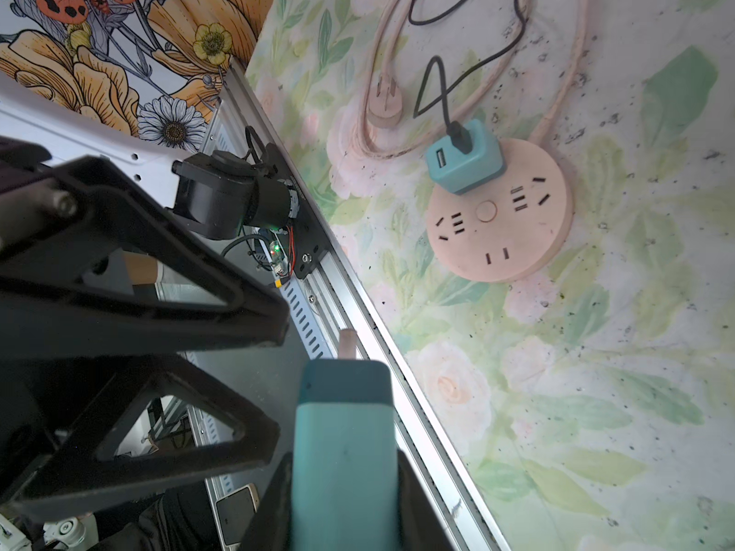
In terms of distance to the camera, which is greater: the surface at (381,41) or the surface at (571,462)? The surface at (381,41).
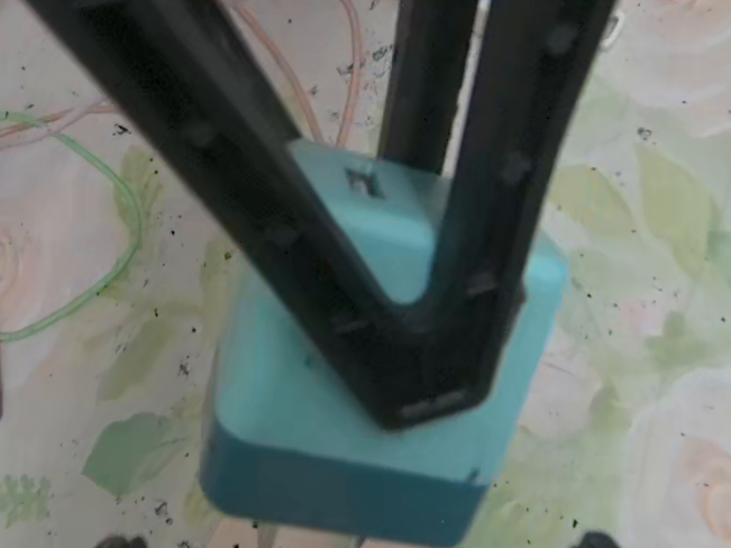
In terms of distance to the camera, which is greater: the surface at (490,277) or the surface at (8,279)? The surface at (8,279).
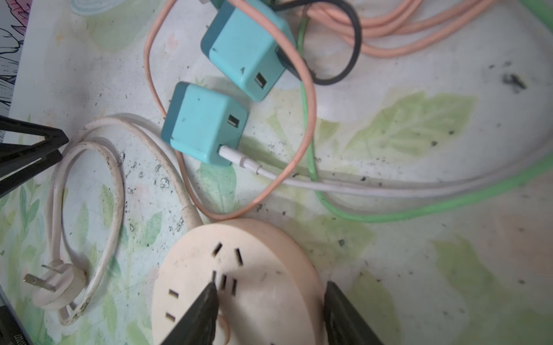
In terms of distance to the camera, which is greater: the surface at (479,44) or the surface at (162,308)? The surface at (162,308).
